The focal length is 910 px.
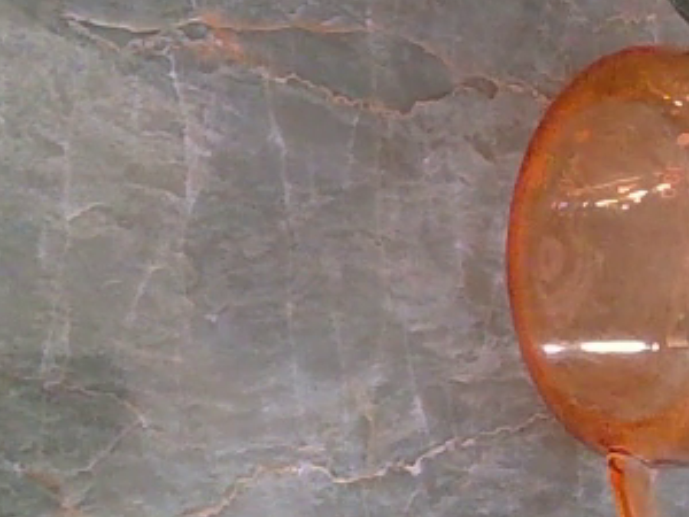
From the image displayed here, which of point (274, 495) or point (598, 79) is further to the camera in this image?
point (598, 79)

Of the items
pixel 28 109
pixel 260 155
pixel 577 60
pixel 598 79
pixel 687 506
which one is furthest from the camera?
pixel 687 506

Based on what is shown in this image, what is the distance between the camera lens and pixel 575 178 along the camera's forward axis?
0.19m

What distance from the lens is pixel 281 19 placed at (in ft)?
0.58

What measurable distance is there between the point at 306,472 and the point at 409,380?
0.03 m

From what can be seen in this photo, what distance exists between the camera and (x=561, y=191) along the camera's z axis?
0.19m

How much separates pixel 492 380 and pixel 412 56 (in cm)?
7.6

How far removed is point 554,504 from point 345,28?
12.4 cm

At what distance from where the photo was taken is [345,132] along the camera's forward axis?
0.19 meters

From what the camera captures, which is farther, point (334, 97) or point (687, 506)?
point (687, 506)

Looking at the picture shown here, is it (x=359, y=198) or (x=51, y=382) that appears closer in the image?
(x=51, y=382)

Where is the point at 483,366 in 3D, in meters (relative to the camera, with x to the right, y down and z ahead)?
(0.032, 0.025, 0.206)

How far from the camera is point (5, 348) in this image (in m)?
0.15

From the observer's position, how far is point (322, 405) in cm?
18.3

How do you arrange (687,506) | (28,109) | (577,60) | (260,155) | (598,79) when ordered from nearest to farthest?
(28,109), (260,155), (598,79), (577,60), (687,506)

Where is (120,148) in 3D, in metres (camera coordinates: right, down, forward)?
(-0.039, -0.019, 0.161)

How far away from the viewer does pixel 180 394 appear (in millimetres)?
167

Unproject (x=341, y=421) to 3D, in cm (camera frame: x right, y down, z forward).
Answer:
(0.0, 3.3, 18.5)

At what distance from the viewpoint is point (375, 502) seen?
190 millimetres

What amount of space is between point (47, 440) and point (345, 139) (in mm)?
80

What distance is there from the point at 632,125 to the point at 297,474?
0.321ft

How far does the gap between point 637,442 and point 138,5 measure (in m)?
0.13

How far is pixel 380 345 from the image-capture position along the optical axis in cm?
19.1
